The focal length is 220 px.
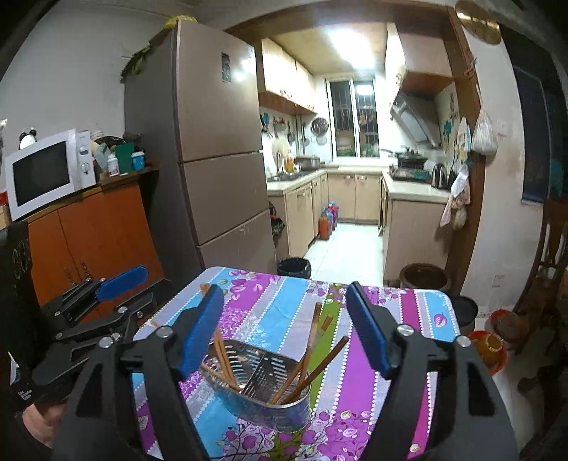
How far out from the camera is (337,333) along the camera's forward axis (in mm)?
425

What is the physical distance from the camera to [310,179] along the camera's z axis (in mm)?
2271

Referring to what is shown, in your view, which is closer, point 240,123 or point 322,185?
point 240,123

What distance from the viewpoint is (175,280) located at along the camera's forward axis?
107.2cm

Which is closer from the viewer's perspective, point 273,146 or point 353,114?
point 273,146

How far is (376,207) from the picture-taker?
278.6 cm

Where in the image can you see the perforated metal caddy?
(255, 394)

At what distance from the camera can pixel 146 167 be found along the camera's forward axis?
2.531ft

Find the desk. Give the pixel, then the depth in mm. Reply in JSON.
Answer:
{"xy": [408, 312], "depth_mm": 440}

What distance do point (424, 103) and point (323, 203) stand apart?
1725 millimetres

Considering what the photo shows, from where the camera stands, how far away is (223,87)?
0.814 m

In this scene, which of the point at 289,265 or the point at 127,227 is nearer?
the point at 127,227

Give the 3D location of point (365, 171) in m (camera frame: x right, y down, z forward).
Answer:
(1.063, -0.829, 2.660)

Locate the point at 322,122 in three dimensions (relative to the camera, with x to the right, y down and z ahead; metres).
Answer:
(0.564, -1.709, 2.994)

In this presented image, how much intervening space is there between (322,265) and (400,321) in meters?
1.667

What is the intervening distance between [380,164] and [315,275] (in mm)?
2081

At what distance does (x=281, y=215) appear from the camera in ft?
5.791

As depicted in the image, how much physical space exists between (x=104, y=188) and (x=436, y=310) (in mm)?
1177

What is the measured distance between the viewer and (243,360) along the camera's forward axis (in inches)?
10.79
